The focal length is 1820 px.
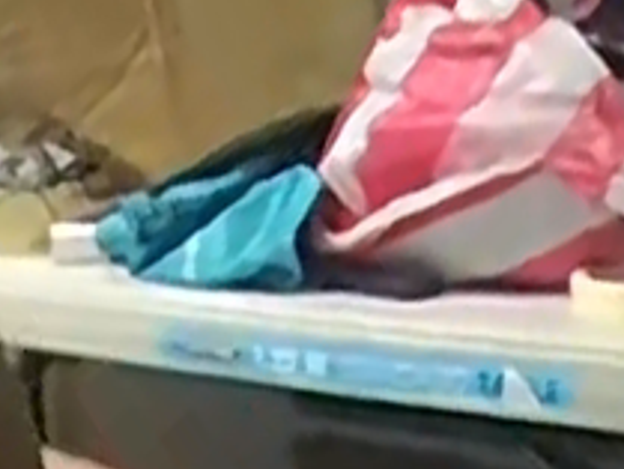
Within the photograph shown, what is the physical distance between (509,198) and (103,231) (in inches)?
13.74

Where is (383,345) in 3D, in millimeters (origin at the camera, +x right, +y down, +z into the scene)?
(43, 66, 1084)

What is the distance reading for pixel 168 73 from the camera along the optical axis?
4.721ft

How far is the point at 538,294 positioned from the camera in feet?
3.568

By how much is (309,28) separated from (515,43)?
54.7 centimetres

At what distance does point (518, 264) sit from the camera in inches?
42.82

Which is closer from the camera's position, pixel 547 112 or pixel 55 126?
pixel 547 112

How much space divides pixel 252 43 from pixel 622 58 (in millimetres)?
476

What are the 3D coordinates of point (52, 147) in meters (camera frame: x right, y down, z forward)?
(-0.204, -0.068, 1.420)

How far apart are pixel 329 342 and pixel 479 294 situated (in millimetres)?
95

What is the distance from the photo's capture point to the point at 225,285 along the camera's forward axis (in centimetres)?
117.8

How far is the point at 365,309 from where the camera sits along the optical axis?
3.628ft

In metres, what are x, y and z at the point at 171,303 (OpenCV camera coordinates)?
(-0.093, 0.045, 1.198)

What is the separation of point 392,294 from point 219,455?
77.4 centimetres

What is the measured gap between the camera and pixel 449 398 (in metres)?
1.005

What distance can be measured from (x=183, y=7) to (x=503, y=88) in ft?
1.438

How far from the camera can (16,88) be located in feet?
4.807

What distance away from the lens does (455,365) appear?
1.012 metres

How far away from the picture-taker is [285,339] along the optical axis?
111.8 cm
